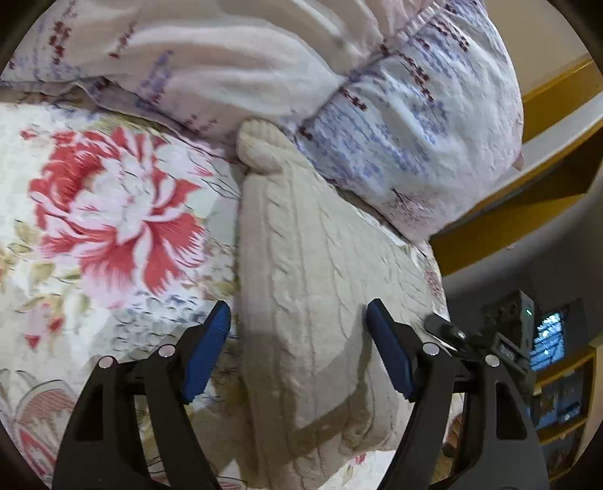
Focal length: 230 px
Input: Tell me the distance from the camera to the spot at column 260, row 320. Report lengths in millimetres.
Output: 105
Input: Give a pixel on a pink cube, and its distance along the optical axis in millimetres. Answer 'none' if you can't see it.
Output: none
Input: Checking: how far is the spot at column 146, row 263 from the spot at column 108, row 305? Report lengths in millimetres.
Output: 30
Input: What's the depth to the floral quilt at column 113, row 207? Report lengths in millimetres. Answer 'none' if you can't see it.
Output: 92
